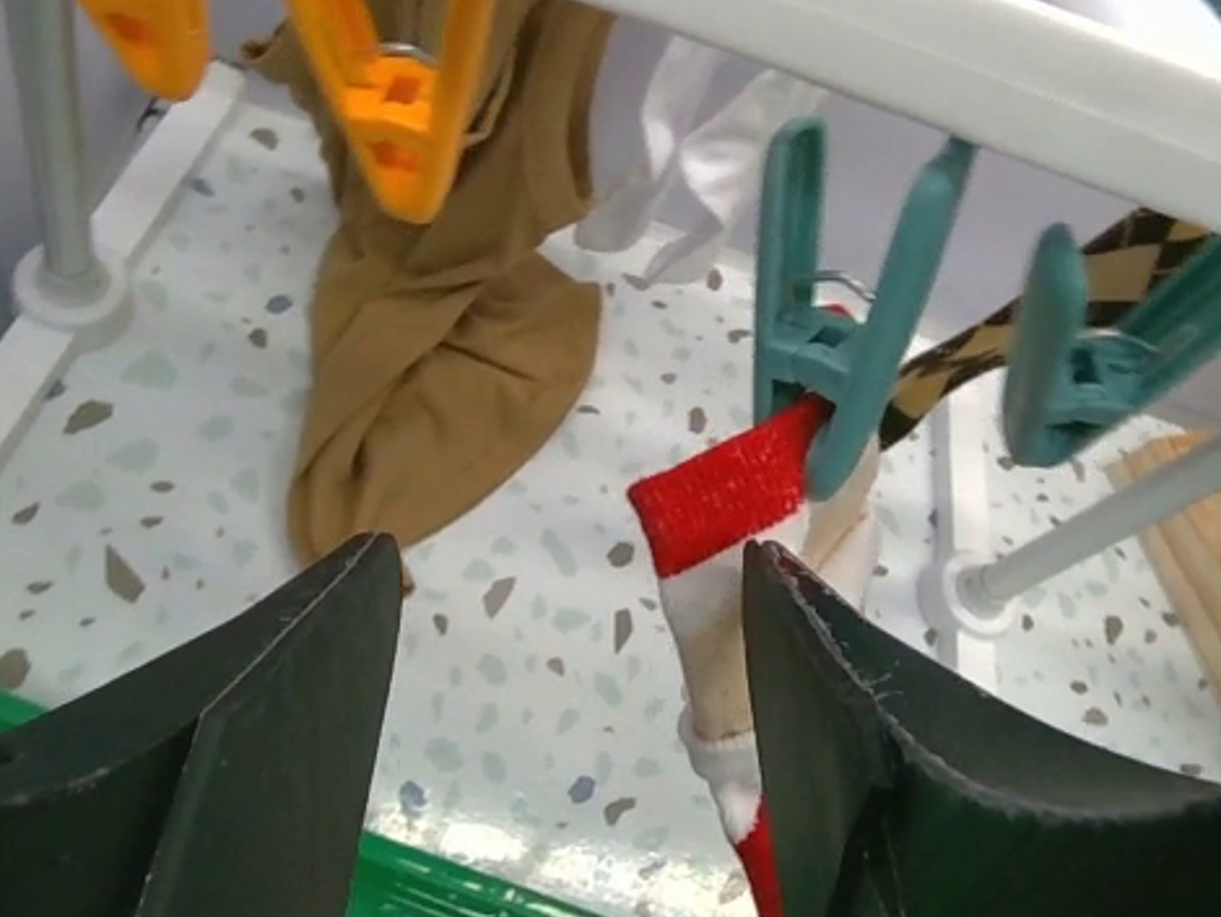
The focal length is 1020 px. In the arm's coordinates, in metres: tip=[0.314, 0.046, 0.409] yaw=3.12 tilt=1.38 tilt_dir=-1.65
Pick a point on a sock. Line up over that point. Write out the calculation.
Sock: at (739, 494)
Spot straight below the gripper: (330, 847)
Error right in the image: about 0.021 m
Error up in the image: about 0.006 m
Image right, in the arm's axes = (cos(yaw), sin(yaw)) = (cos(3.12), sin(3.12)) = (-1.000, 0.022)
Image up, in the arm's axes = (-sin(yaw), cos(yaw)) = (-0.022, -1.000)
Move = error right * image right + error up * image up = 0.021 * (-1.000, 0.022) + 0.006 * (-0.022, -1.000) = (-0.021, -0.006) m
Target = tip + move = (0.314, 0.046) + (-0.021, -0.006) = (0.293, 0.040) m
Length of the move = sqrt((-0.021)^2 + (-0.006)^2) = 0.022 m
Lined up before moving (within 0.02 m)? 0.022 >= 0.02, so no
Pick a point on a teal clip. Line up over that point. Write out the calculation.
Teal clip: at (830, 354)
Spot straight below the gripper: (330, 847)
Error right in the image: about 0.029 m
Error up in the image: about 0.024 m
Image right, in the arm's axes = (cos(yaw), sin(yaw)) = (cos(3.12), sin(3.12)) = (-1.000, 0.022)
Image up, in the arm's axes = (-sin(yaw), cos(yaw)) = (-0.022, -1.000)
Move = error right * image right + error up * image up = 0.029 * (-1.000, 0.022) + 0.024 * (-0.022, -1.000) = (-0.030, -0.023) m
Target = tip + move = (0.314, 0.046) + (-0.030, -0.023) = (0.284, 0.023) m
Length of the move = sqrt((-0.030)^2 + (-0.023)^2) = 0.038 m
Lined up before moving (within 0.02 m)? 0.038 >= 0.02, so no
